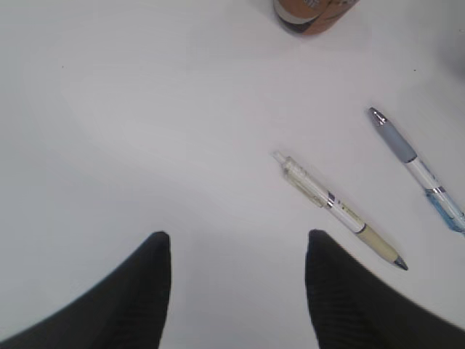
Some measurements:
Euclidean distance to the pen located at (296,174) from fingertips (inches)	7
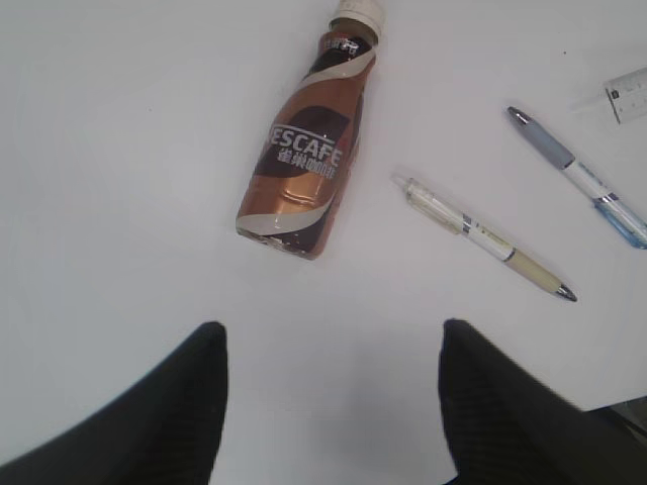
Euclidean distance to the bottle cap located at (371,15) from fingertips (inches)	10
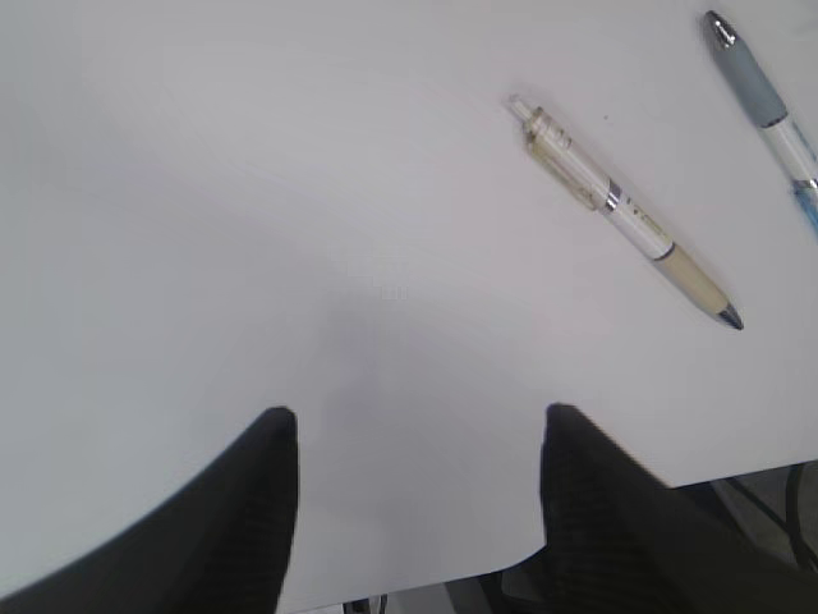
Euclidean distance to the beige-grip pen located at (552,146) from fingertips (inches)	7
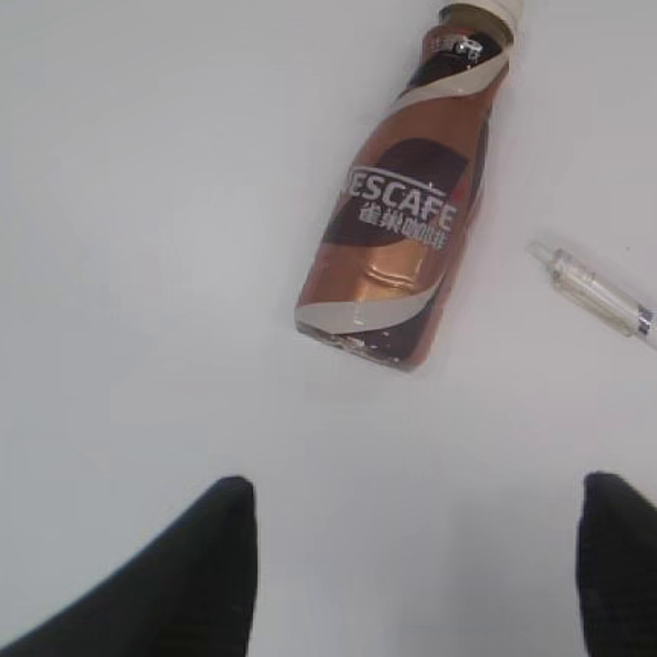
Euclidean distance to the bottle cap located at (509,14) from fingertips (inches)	10
